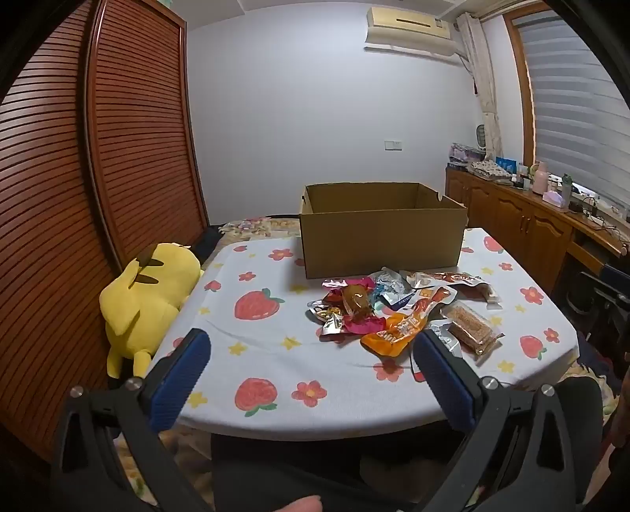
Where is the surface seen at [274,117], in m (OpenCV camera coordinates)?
(-0.335, -1.266, 1.847)

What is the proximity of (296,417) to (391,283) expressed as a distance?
249mm

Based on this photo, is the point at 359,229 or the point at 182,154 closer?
the point at 359,229

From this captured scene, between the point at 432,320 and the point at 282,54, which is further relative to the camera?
the point at 282,54

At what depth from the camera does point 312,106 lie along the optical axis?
5.934 feet

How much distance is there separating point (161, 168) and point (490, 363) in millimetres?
1182

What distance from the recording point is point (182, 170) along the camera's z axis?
3.373 ft

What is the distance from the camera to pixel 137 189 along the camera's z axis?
680 mm

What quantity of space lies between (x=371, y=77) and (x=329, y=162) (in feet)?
3.083

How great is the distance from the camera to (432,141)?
6.368 ft

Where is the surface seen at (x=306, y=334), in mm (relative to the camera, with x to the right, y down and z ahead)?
(-8, 99, 314)

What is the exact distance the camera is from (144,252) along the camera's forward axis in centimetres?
61.6

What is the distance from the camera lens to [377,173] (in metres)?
2.119

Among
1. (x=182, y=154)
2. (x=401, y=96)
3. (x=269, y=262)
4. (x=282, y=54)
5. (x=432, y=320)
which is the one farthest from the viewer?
(x=401, y=96)

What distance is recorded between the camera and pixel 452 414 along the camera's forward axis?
0.205 ft

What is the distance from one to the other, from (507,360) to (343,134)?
7.006ft

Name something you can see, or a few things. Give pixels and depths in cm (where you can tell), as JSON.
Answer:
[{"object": "open cardboard box", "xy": [380, 232], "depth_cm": 38.7}, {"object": "orange pouch", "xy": [394, 335], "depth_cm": 27.4}, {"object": "yellow plush toy", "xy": [146, 303], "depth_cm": 53.5}, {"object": "clear-wrapped sesame bar", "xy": [471, 329]}, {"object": "slatted wardrobe", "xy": [79, 177]}]

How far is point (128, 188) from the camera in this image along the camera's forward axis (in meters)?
0.629
